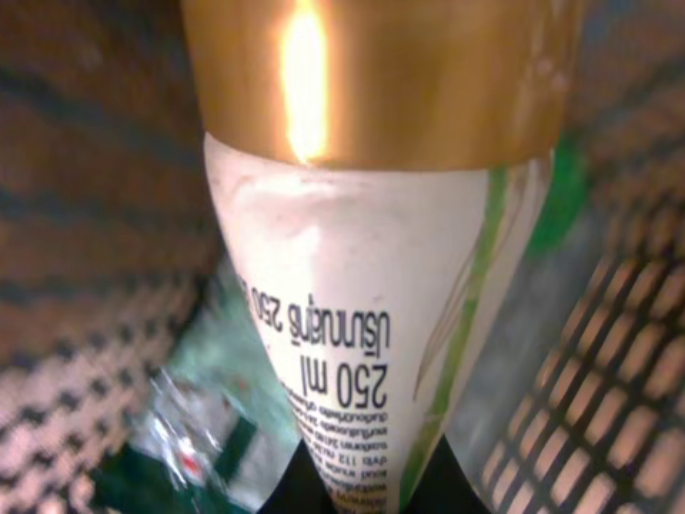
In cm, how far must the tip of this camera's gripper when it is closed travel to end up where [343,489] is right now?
3.7

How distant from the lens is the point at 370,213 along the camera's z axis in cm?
4.9

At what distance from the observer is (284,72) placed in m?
0.050

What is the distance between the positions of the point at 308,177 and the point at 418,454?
0.037 metres

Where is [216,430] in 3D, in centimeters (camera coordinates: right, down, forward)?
(-8.3, 11.4, 31.1)

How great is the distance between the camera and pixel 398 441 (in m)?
0.056

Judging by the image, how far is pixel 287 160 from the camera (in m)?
0.052

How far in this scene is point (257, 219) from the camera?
0.173 feet

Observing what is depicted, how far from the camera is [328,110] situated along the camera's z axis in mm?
49

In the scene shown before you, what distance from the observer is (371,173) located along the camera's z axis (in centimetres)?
4.9

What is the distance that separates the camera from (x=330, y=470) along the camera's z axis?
0.064m

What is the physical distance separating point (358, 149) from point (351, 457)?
0.037 meters

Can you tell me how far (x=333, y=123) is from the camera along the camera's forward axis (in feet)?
0.161

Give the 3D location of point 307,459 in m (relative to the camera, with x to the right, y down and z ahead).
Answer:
(-0.005, 0.030, 0.069)

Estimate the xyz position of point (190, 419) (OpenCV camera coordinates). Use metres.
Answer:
(-0.099, 0.107, 0.312)

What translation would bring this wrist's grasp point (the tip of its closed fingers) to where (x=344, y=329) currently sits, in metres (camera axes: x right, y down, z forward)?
(-0.006, -0.026, -0.044)

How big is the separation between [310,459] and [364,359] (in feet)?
0.086

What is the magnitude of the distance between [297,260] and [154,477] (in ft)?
1.069
